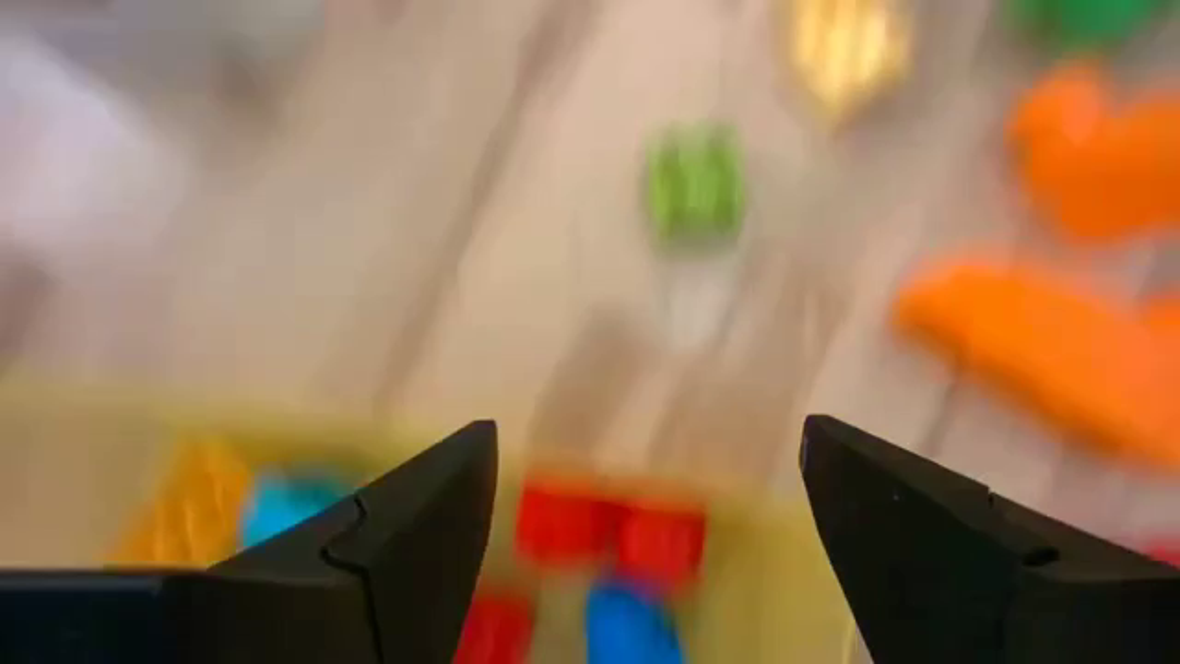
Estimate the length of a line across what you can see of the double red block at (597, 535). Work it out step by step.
True span ~ 5.7 cm
Edge pixels: (519, 522), (700, 553)
Span in the image = sqrt((700 - 519)**2 + (553 - 522)**2) = 184 px
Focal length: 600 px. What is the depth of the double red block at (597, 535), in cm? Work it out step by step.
Depth = focal length * true span / span in the image = 600 * 5.7 / 184 = 18.6 cm
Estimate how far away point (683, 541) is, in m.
0.182
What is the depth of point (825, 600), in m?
0.215
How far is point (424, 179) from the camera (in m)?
0.227
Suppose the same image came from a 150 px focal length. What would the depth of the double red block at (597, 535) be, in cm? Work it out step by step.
Depth = focal length * true span / span in the image = 150 * 5.7 / 184 = 4.6 cm
